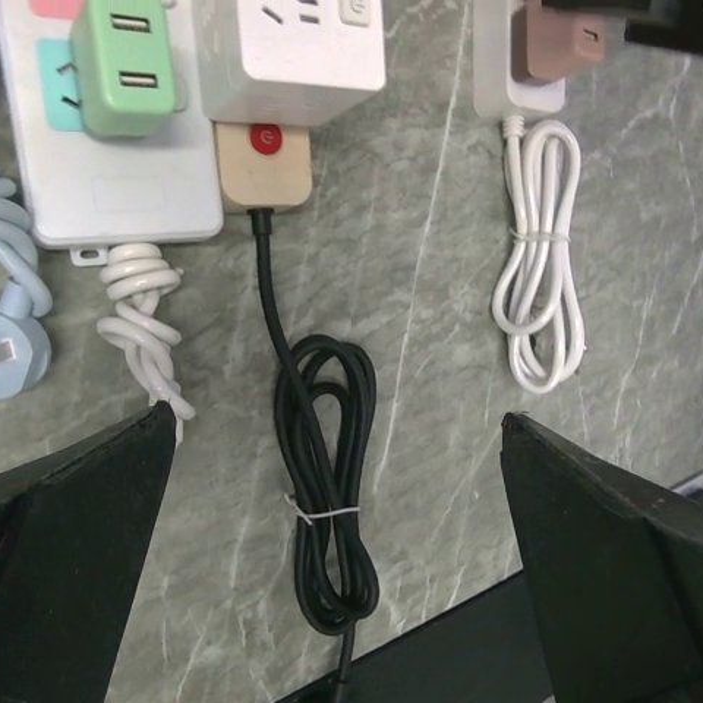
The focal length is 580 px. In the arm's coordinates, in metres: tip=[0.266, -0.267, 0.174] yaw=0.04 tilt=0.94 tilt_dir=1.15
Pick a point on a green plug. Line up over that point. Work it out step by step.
Green plug: at (120, 43)
Going straight down, the gripper lands at: (180, 369)
Offset right in the image ≈ -0.039 m
Offset up in the image ≈ 0.118 m
Image right, in the arm's axes = (cos(yaw), sin(yaw)) = (cos(0.04), sin(0.04)) = (0.999, 0.040)
Image up, in the arm's axes = (-sin(yaw), cos(yaw)) = (-0.040, 0.999)
Move = offset right × image right + offset up × image up = -0.039 × (0.999, 0.040) + 0.118 × (-0.040, 0.999) = (-0.044, 0.116) m
Target = tip + move = (0.266, -0.267) + (-0.044, 0.116) = (0.222, -0.151) m
Distance to move = √((-0.044)² + 0.116²) = 0.124 m
Lined up already (within 0.02 m)? 0.124 ≥ 0.02, so no
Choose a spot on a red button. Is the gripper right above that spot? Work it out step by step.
Red button: at (264, 135)
Going straight down, the gripper lands at: (180, 369)
Offset right in the image ≈ 0.030 m
Offset up in the image ≈ 0.110 m
Image right, in the arm's axes = (cos(yaw), sin(yaw)) = (cos(0.04), sin(0.04)) = (0.999, 0.040)
Image up, in the arm's axes = (-sin(yaw), cos(yaw)) = (-0.040, 0.999)
Move = offset right × image right + offset up × image up = 0.030 × (0.999, 0.040) + 0.110 × (-0.040, 0.999) = (0.026, 0.111) m
Target = tip + move = (0.266, -0.267) + (0.026, 0.111) = (0.292, -0.156) m
Distance to move = √(0.026² + 0.111²) = 0.114 m
Lined up (within 0.02 m)? 0.114 ≥ 0.02, so no
